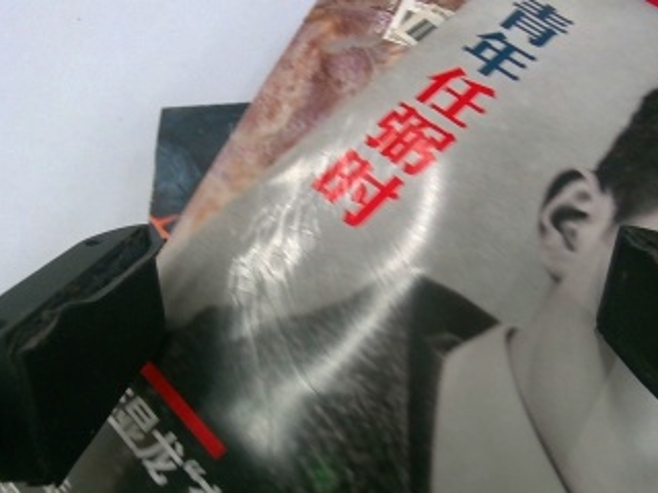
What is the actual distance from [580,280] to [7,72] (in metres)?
0.212

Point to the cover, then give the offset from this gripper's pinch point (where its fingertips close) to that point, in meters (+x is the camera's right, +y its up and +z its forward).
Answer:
(410,309), offset (0.003, -0.012, -0.011)

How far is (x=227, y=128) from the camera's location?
0.431 feet

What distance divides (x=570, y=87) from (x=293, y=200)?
0.087m

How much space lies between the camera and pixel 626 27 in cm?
13.3

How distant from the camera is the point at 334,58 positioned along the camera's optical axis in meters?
0.132

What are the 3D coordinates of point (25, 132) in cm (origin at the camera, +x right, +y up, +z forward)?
(-10.9, 4.1, 16.5)

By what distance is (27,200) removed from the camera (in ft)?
0.505

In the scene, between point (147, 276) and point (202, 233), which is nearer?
point (147, 276)

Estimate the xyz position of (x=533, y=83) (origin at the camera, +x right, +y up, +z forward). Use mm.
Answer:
(60, 48, 126)

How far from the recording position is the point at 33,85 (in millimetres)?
174

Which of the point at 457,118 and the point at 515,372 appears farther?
the point at 457,118

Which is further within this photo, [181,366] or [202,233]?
[202,233]

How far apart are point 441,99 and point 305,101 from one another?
0.038 m

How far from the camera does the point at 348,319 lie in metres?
0.100

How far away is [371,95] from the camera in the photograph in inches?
4.96

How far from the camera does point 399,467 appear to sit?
0.290 ft

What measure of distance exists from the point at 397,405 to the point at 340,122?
7.5 centimetres
